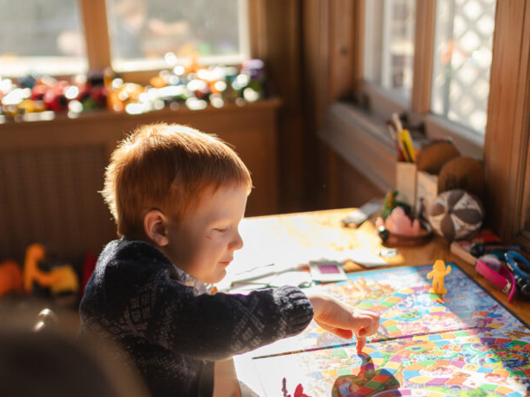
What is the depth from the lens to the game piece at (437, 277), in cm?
126.8
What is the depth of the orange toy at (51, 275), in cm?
277.0
